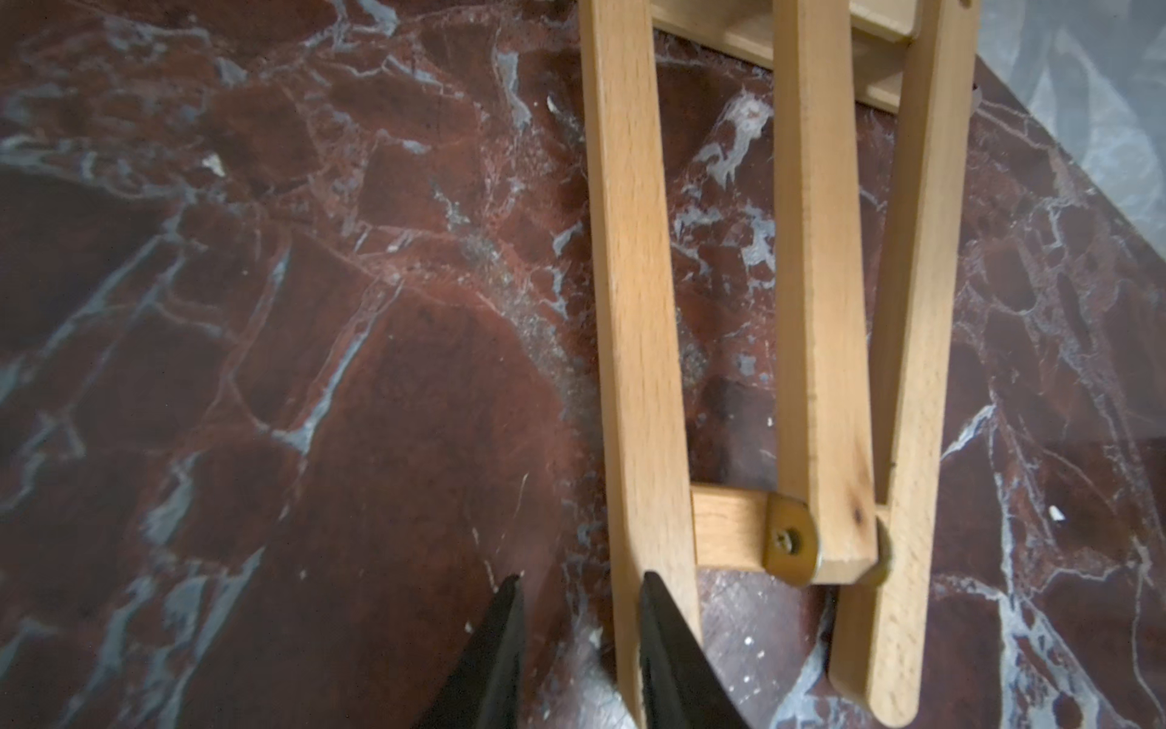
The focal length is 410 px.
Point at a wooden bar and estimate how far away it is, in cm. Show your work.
Position in the image: (650, 502)
Opposite edges: (598, 363), (679, 358)
Size in pixels = √((679 − 598)² + (363 − 358)²) = 81 px
Actual size ≈ 2.1 cm
Distance from the camera = focal length × actual size / size in pixels = 410 × 2.1 / 81 = 10.6 cm
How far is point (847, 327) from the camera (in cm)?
10.6
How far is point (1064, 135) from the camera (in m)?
0.287
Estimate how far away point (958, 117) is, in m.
0.148
